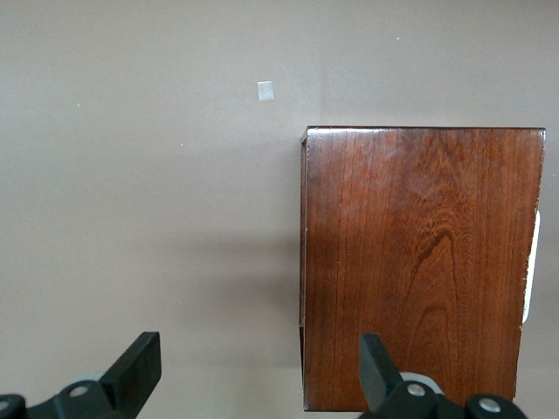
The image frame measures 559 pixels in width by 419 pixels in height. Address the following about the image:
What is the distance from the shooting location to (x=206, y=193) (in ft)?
1.912

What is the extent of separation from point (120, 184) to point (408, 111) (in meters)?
0.504

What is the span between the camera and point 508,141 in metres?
0.363

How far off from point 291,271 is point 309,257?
22.7 cm

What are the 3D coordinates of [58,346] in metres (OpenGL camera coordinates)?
(-0.420, -0.252, -0.631)

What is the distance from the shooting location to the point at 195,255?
0.600 m

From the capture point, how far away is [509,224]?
375 millimetres

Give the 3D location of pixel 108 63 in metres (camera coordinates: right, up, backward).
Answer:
(-0.284, 0.246, -0.550)

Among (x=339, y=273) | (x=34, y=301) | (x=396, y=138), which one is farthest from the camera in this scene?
(x=34, y=301)

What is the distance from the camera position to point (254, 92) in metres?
0.556

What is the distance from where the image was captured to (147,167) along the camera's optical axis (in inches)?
22.70

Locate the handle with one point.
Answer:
[531, 266]

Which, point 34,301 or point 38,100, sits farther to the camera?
point 34,301

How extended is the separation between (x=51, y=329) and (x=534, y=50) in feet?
3.179

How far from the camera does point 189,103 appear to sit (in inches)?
22.02

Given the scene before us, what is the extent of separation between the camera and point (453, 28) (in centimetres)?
53.7

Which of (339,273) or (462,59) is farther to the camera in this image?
(462,59)

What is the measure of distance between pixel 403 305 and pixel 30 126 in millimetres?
646
